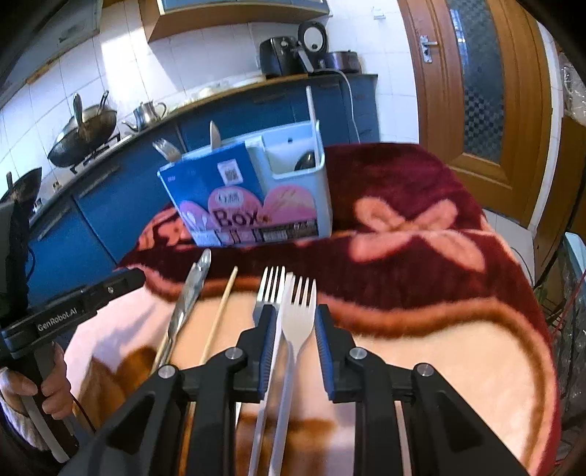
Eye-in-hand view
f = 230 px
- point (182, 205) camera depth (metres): 0.238
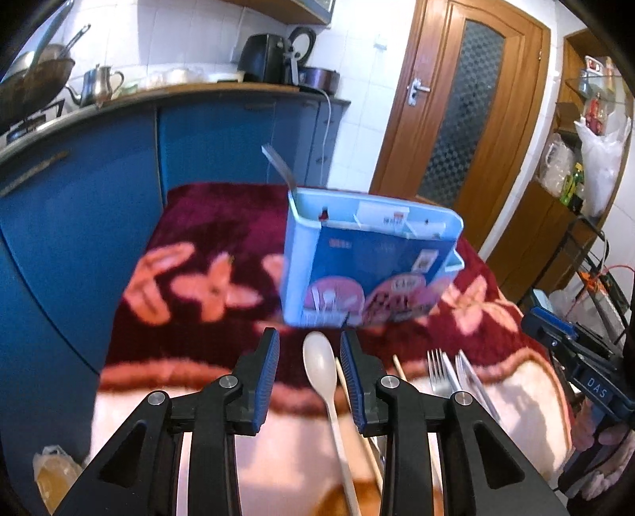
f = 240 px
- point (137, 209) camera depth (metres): 0.422
